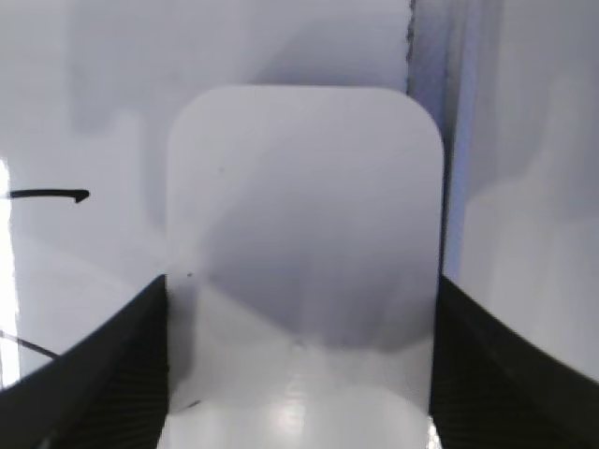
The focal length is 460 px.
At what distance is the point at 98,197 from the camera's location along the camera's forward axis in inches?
5.24

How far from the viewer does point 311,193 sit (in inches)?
4.06

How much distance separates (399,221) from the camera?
4.07 inches

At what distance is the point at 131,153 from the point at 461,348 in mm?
99

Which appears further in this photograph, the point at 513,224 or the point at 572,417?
the point at 513,224

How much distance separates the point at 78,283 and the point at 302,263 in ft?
0.252

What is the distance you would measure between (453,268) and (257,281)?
6.8 centimetres

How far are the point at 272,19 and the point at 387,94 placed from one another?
1.63 inches

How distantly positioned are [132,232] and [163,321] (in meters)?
0.041

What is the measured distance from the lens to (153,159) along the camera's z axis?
13.1cm

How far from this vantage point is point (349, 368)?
105 mm

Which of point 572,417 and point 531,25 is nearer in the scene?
point 572,417

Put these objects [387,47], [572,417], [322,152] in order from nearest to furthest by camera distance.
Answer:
[572,417], [322,152], [387,47]

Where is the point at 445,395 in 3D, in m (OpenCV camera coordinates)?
(0.031, 0.040, 0.099)

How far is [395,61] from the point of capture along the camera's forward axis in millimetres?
124

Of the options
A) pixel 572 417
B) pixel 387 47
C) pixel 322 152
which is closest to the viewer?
pixel 572 417

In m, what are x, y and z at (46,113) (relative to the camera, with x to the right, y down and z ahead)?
(-0.071, -0.026, 0.128)

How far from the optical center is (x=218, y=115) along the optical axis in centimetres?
10.3

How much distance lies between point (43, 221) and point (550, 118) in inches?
5.87

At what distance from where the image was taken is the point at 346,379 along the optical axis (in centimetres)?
10.5

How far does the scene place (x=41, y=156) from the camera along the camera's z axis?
0.131 meters

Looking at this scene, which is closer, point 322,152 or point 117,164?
point 322,152

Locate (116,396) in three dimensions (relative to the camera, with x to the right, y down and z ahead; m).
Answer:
(-0.031, 0.032, 0.079)
